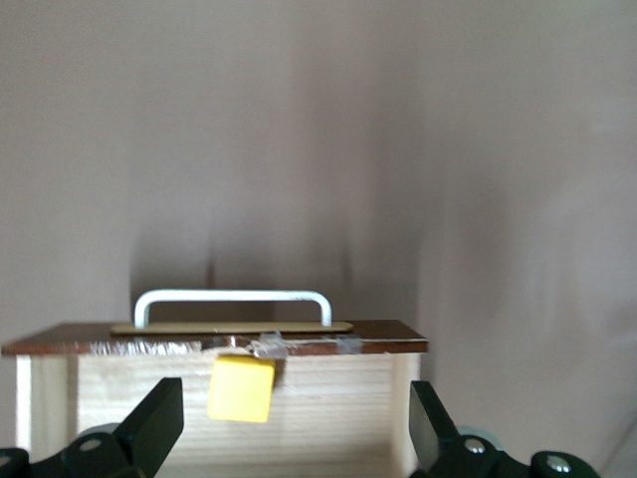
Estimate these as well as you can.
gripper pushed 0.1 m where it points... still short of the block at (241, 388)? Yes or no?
yes

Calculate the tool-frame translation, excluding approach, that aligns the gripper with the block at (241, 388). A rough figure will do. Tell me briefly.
Shift 0.06 m left and 0.07 m down.

